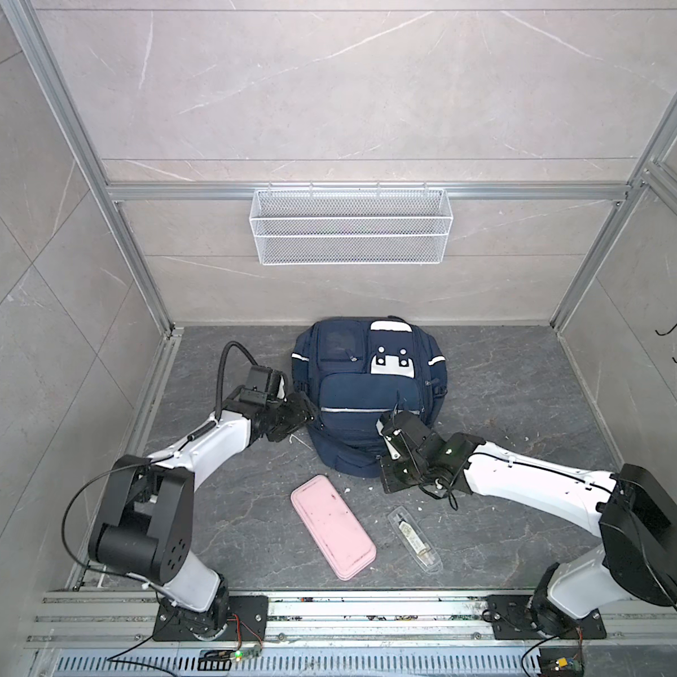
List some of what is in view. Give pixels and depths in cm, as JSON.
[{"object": "pink pencil case", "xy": [346, 544], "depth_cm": 80.9}]
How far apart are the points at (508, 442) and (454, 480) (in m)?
0.451
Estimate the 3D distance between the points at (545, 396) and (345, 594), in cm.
69.3
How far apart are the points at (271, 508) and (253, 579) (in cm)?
13.9
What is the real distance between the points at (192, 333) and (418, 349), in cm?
66.5
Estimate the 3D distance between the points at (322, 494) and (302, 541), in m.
0.101
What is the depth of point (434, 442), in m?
0.665
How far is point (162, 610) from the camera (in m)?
0.754
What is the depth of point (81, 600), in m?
0.785
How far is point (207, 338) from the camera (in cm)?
121.2
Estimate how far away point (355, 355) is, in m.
1.068
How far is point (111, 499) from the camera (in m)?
0.465
